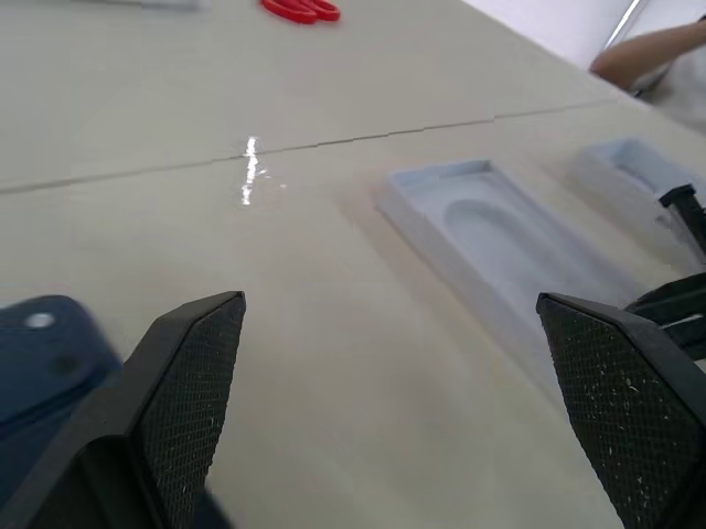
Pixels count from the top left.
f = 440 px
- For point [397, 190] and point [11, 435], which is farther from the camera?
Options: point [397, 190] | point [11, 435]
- point [397, 190]
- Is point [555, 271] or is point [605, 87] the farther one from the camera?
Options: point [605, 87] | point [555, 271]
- point [605, 87]
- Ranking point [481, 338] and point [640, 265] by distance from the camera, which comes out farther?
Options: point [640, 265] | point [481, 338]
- point [640, 265]
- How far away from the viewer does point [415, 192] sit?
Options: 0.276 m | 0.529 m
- 0.276 m
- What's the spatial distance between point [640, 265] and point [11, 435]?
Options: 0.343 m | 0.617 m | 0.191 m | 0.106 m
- 0.343 m
